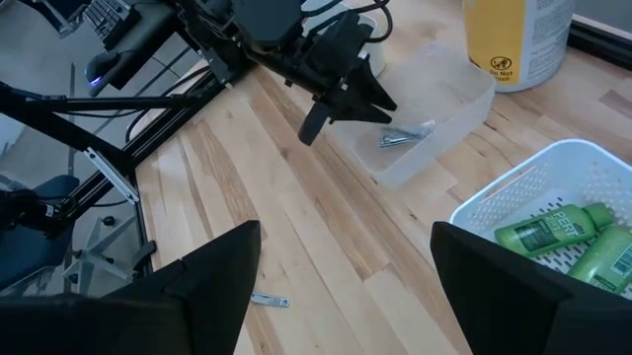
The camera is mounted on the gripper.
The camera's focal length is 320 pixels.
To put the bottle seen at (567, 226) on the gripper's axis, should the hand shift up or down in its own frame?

For pointing at the bottle seen at (567, 226), the required vertical shift in the end effector's frame is down.

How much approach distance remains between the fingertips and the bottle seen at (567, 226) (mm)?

The remaining forward travel before the fingers are even with the bottle seen at (567, 226) is 176 mm.

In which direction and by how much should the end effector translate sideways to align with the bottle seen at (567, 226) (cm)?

Measured sideways from the fingers, the position of the bottle seen at (567, 226) is 23.4 cm to the right.

